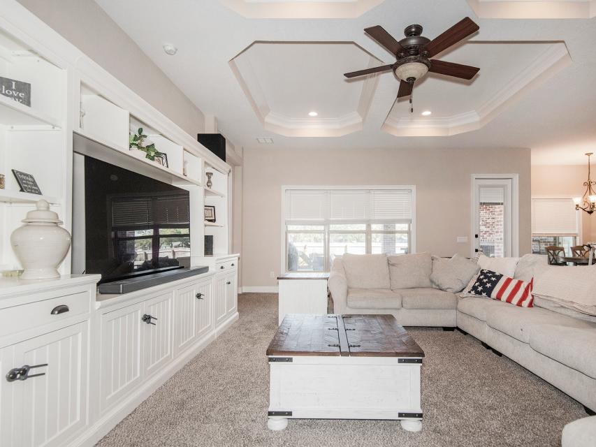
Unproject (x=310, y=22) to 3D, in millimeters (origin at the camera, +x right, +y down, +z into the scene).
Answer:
(101, -1568, 2499)

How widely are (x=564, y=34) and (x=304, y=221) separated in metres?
4.48

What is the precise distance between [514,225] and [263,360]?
569 cm

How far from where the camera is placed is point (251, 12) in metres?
2.47

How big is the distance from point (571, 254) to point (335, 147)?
6.74 metres

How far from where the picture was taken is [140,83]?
2.89 metres

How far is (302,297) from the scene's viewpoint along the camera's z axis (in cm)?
377

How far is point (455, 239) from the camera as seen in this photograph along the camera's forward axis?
612 centimetres

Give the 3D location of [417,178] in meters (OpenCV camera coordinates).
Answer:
(2.33, -0.88, 6.17)

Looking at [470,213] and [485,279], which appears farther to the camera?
[470,213]

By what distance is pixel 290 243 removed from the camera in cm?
630

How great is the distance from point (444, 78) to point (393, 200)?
274cm

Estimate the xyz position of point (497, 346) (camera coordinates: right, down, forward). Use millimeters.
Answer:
(1751, 1080, 2750)

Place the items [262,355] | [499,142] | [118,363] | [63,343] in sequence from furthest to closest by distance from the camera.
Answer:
[499,142]
[262,355]
[118,363]
[63,343]

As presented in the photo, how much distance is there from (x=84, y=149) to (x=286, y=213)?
434 cm

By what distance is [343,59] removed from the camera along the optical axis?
342 centimetres

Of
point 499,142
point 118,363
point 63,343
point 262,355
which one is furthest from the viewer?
point 499,142

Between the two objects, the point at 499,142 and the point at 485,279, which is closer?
the point at 485,279

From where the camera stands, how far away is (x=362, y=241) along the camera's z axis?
6.26 meters

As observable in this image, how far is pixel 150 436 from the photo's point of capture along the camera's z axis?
69.1 inches

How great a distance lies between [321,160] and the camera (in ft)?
20.4

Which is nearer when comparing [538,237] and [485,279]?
[485,279]

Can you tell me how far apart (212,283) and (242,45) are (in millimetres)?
2316
